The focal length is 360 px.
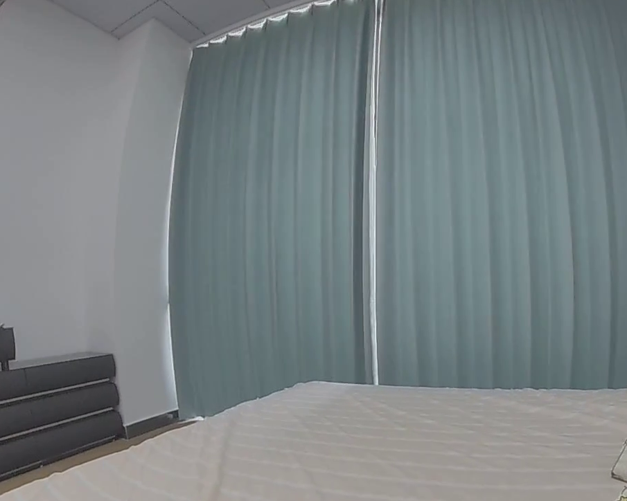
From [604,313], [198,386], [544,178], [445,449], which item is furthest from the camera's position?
[198,386]

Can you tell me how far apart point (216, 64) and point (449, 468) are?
310.2cm

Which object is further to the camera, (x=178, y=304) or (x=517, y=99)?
(x=178, y=304)

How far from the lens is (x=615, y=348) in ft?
4.30

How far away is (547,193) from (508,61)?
833mm

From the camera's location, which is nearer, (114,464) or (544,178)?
(114,464)

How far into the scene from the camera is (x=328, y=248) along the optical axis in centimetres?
213.2

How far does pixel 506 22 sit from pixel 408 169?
111.9 centimetres

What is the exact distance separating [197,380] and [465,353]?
73.14 inches

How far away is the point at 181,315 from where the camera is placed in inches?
102.37

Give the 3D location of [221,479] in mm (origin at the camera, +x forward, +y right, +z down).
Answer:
(674, -222, 461)

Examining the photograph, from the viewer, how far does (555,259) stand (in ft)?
5.00

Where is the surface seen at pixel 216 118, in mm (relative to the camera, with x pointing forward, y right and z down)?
(2705, -726, -958)

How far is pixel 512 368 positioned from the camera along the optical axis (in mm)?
1541

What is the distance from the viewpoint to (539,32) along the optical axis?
172.8 cm

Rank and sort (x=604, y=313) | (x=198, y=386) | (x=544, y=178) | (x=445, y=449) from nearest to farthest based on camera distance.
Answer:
(x=445, y=449) → (x=604, y=313) → (x=544, y=178) → (x=198, y=386)

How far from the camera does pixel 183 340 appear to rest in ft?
8.42

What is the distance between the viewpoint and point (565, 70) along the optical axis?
162.1 cm

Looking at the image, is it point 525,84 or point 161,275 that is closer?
point 525,84

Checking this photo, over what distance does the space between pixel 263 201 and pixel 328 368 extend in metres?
1.12

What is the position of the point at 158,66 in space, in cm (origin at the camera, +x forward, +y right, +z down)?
(269.3, -121.5, -139.2)

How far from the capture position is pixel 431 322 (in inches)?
70.06

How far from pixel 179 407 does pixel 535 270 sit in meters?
2.57
